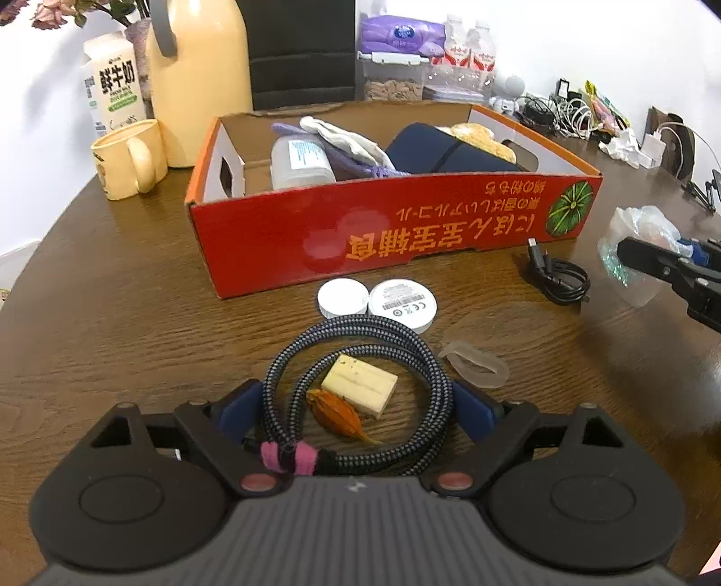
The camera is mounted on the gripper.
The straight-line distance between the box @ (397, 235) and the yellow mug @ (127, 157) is 32.5 cm.
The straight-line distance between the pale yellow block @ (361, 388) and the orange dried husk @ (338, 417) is 1.8 cm.
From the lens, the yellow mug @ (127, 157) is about 29.3 cm away.
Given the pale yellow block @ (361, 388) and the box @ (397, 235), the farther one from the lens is the box.
